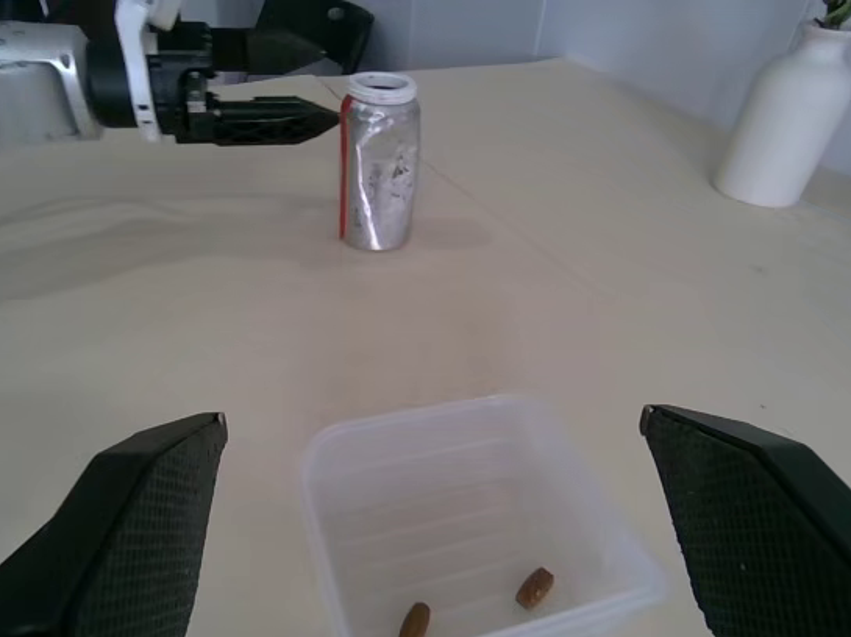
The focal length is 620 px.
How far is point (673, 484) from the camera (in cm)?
9.3
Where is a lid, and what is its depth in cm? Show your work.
Pixel: (388, 89)
Edges: (348, 88), (416, 88)
Apparent span = 416 - 348 = 68 px
Real span ~ 4.2 cm
Depth = focal length * real span / apparent span = 620 * 4.2 / 68 = 38.3 cm
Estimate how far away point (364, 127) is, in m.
0.389
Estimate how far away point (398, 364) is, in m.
0.344
